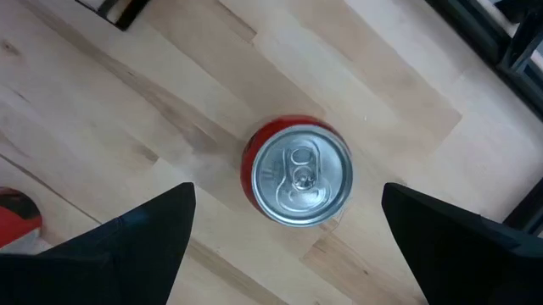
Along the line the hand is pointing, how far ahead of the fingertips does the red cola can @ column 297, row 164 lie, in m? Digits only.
0.035

